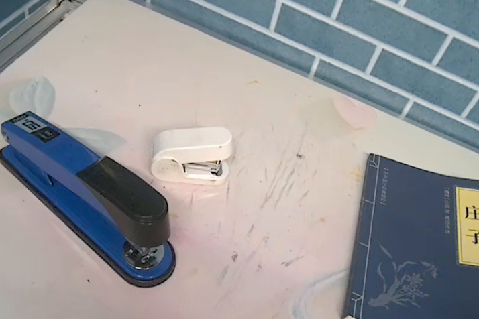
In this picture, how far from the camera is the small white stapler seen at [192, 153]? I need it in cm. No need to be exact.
36 centimeters from the camera.
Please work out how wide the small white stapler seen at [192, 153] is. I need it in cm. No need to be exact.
Probably around 4 centimeters.
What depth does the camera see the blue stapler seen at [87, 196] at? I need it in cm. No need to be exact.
Roughly 30 centimeters.
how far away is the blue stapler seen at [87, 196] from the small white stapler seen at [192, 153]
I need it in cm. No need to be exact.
Around 9 centimeters, point to point.
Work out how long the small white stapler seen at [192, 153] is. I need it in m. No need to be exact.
I'd put the small white stapler seen at [192, 153] at 0.06 meters.
